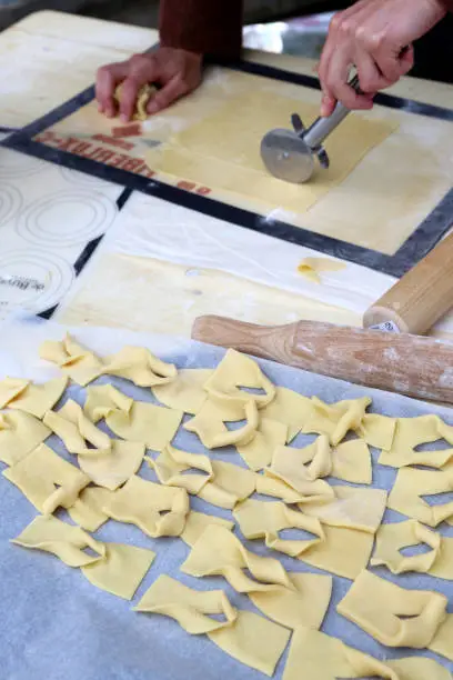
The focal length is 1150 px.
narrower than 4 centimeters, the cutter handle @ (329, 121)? Yes.
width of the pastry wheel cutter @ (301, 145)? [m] Approximately 0.055 meters.
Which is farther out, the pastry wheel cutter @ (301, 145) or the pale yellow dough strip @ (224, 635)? The pastry wheel cutter.
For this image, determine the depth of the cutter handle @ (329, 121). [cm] Approximately 104.8 centimeters.
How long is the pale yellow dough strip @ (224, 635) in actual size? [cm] Approximately 9.9 centimeters.
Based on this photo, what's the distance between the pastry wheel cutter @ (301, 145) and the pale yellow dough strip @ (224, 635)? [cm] Approximately 49.6 centimeters.
